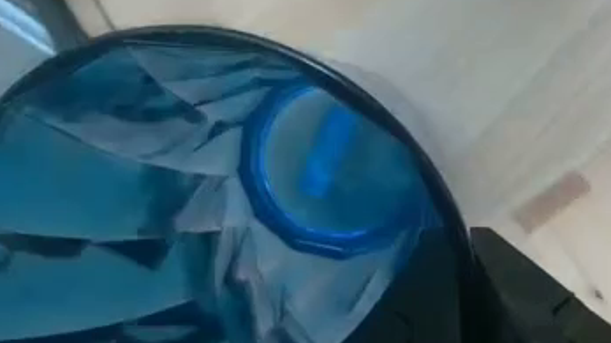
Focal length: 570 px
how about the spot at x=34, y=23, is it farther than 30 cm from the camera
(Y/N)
Y
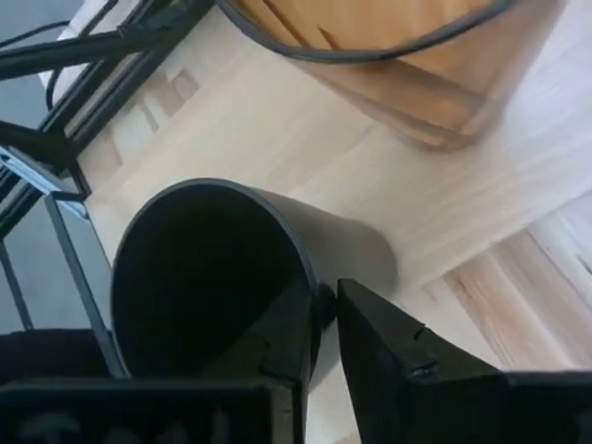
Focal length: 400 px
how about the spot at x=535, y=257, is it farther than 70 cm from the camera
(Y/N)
N
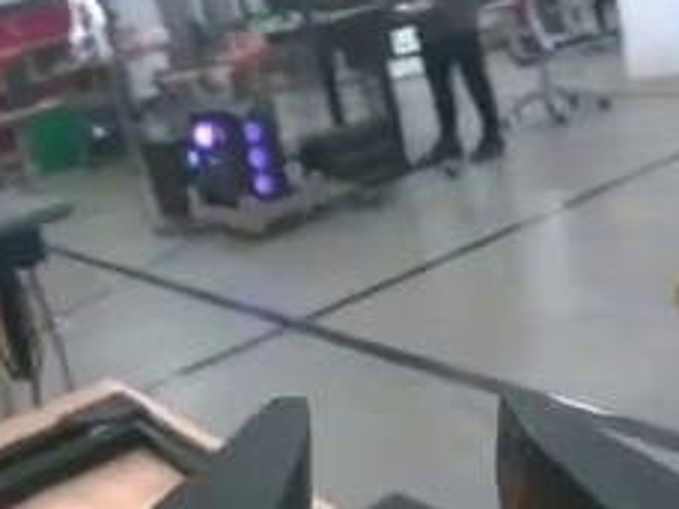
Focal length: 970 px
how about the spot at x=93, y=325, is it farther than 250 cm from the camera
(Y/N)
Y
